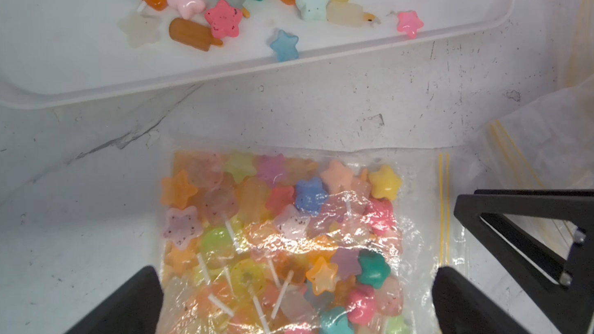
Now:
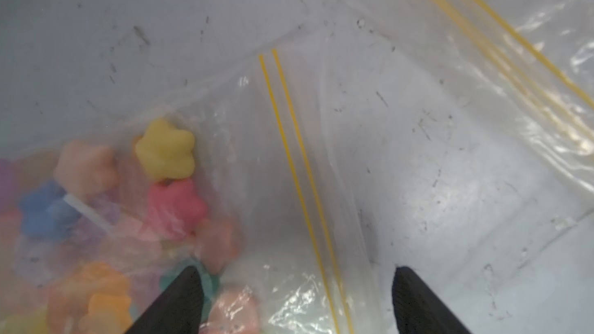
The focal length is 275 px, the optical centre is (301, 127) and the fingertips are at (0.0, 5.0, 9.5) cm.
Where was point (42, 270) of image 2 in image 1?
[303, 230]
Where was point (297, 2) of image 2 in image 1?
[454, 135]
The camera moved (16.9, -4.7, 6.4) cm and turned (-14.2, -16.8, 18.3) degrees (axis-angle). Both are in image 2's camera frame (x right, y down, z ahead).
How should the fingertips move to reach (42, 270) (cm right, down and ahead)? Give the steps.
Same point in image 1: (303, 230)
Lens distortion: small
Without the rotation = (303, 230) rotated by (14.2, 16.8, -18.3) degrees = (405, 143)
Parallax in x = 405 - 42 = 363 px
Pixels from centre = 405 - 301 = 104 px
Depth = (focal length × move right - pixels from centre × move ahead) / parallax = (275 × 16.9 - 104 × 6.4) / 363 = (4647.5 - 665.6) / 363 = 3981.9 / 363 = 11.0 cm
Right of the camera ≈ -10.4 cm
Down from the camera ≈ 5.4 cm
From the fingertips = (right, down, depth) - fingertips = (-10.4, 5.4, 11.0) - (0.0, 5.0, 9.5) = (-10.4, 0.4, 1.5) cm
If I closed now, would that point be between the fingertips? no
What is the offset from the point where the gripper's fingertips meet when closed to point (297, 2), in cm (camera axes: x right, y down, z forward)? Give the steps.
Same point in image 1: (454, 135)
Lens distortion: small
Without the rotation = (454, 135) rotated by (14.2, 16.8, -18.3) degrees = (577, -21)
Parallax in x = 577 - 297 = 280 px
Pixels from centre = 577 - 301 = 276 px
Depth = (focal length × move right - pixels from centre × move ahead) / parallax = (275 × 16.9 - 276 × 6.4) / 280 = (4647.5 - 1766.4) / 280 = 2881.1 / 280 = 10.3 cm
Right of the camera ≈ -0.1 cm
Down from the camera ≈ -4.4 cm
From the fingertips = (right, down, depth) - fingertips = (-0.1, -4.4, 10.3) - (0.0, 5.0, 9.5) = (-0.1, -9.4, 0.8) cm
If I closed now, would that point be between the fingertips? no
